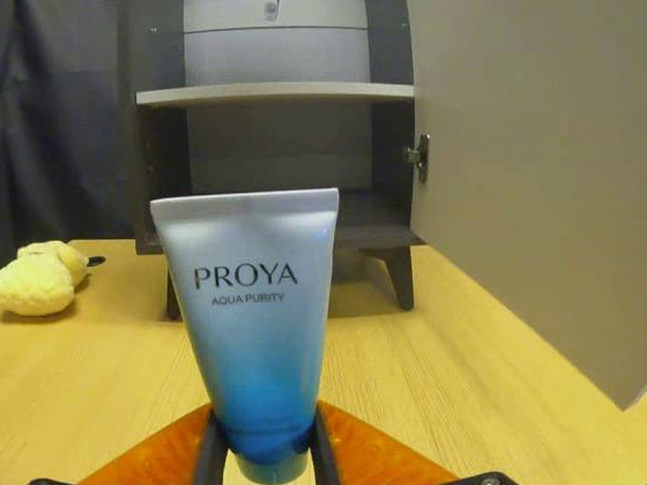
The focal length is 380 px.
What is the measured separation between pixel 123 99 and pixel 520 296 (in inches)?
17.15

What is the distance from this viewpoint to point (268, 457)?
0.115 m

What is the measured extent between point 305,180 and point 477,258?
0.420 meters

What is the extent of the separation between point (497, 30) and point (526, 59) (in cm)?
4.7

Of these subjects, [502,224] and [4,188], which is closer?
[502,224]

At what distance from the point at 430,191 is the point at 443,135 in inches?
2.87

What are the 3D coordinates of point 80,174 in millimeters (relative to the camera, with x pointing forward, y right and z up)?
(824, -624, 206)

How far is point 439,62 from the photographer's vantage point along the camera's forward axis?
1.116 feet

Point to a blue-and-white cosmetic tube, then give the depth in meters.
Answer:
[254,321], 0.096 meters

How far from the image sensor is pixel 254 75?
0.617 m

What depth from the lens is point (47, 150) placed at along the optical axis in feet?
2.584

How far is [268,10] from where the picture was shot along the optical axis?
57.3 cm

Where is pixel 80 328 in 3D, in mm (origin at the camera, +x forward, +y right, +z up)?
(418, -320, -134)

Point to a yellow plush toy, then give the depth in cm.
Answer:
(38, 278), 43.2 cm

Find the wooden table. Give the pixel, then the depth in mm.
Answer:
[32,390], 282 mm

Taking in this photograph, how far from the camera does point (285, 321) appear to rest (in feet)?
0.320

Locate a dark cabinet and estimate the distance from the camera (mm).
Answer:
[269, 44], 598 mm

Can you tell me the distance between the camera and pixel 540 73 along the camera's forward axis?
203mm

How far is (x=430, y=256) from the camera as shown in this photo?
738 millimetres

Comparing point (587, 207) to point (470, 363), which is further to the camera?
point (470, 363)

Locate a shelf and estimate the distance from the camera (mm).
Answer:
[275, 92], 370 mm

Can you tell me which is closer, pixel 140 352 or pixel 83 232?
pixel 140 352
